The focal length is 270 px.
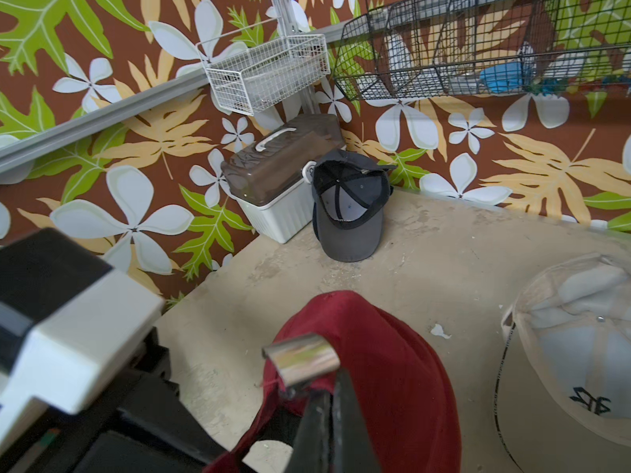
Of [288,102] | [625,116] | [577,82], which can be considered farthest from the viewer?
[288,102]

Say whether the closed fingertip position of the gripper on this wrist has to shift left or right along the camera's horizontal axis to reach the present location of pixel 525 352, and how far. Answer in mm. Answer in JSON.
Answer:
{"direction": "right", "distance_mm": 245}

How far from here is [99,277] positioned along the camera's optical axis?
9.3 cm

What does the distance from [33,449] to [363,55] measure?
75.8cm

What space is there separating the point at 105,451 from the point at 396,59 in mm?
719

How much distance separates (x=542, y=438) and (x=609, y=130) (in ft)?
1.522

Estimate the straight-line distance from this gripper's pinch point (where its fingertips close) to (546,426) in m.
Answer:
0.331

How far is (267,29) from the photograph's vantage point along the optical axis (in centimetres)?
71.4

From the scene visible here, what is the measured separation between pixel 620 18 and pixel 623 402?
1.519 feet

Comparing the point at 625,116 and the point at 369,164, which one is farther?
the point at 369,164

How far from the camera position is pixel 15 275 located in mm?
80

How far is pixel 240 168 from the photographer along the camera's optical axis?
0.645 m

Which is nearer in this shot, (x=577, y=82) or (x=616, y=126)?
(x=577, y=82)

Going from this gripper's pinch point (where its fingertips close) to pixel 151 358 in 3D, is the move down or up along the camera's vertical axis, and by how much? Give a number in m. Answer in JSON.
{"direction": "down", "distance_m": 0.020}

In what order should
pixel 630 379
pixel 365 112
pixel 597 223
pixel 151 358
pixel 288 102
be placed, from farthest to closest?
1. pixel 288 102
2. pixel 365 112
3. pixel 597 223
4. pixel 630 379
5. pixel 151 358

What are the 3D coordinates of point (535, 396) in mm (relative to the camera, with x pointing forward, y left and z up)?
(285, -246, -167)

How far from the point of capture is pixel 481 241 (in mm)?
541

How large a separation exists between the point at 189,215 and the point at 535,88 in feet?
2.458

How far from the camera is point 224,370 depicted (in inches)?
20.35

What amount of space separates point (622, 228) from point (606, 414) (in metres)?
0.381

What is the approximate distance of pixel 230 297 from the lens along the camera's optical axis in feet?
2.165

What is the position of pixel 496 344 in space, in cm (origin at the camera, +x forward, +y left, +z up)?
(39.3, -27.8, -15.4)

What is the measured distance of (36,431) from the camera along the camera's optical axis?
0.389 ft

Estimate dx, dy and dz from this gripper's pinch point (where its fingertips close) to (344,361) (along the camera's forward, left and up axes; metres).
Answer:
(0.008, -0.006, 0.005)

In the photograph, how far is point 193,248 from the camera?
75.2 centimetres

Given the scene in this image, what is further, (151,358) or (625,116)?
(625,116)

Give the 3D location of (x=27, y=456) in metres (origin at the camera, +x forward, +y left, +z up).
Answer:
(0.111, 0.114, -0.082)
